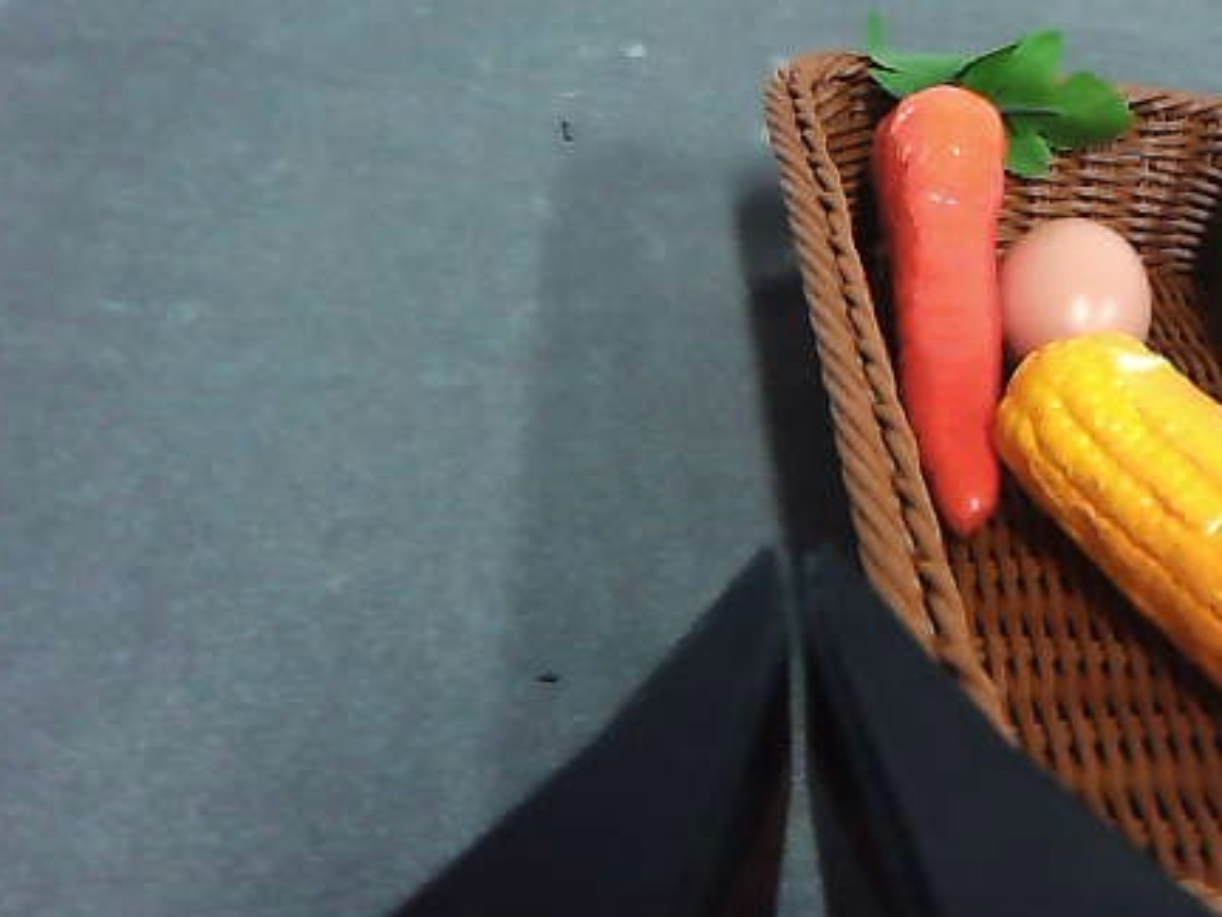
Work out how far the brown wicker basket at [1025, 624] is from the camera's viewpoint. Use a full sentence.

The brown wicker basket at [1025, 624] has a depth from the camera of 28.6 centimetres.

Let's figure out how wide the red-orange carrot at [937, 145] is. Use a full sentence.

The red-orange carrot at [937, 145] has a width of 2.8 centimetres.

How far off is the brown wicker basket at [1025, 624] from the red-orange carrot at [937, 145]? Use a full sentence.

A straight line from the red-orange carrot at [937, 145] to the brown wicker basket at [1025, 624] would be 13.5 centimetres long.

